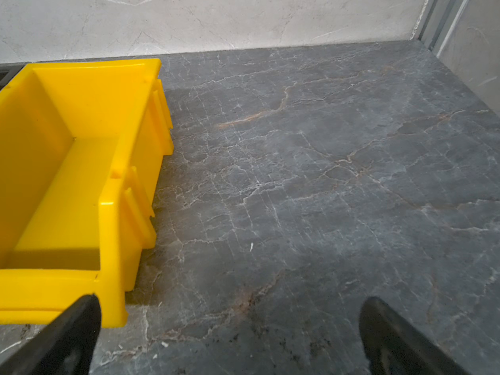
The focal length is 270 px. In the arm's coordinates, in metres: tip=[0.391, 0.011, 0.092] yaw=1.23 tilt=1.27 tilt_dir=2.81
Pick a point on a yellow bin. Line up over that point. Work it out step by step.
Yellow bin: pixel (31, 172)
Where the gripper would land: (236, 360)
Gap right in the picture ≈ -0.160 m
Gap up in the picture ≈ 0.113 m
Picture right, in the arm's axes = (cos(yaw), sin(yaw)) = (cos(1.23), sin(1.23)) = (0.334, 0.942)
Picture up, in the arm's axes = (-sin(yaw), cos(yaw)) = (-0.942, 0.334)
Move = gap right × picture right + gap up × picture up = -0.160 × (0.334, 0.942) + 0.113 × (-0.942, 0.334) = (-0.160, -0.113) m
Target = tip + move = (0.391, 0.011) + (-0.160, -0.113) = (0.231, -0.102) m
Distance to move = √((-0.160)² + (-0.113)²) = 0.196 m
Lined up before the move (within 0.02 m)? 0.196 ≥ 0.02, so no
